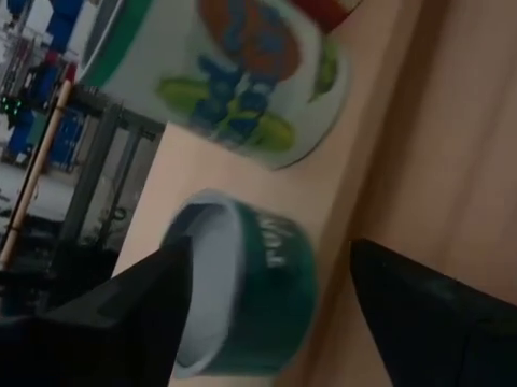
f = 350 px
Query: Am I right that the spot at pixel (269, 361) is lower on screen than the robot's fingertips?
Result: yes
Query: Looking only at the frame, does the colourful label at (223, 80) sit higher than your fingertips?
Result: yes
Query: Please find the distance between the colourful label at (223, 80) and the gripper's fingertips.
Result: 5.9 cm
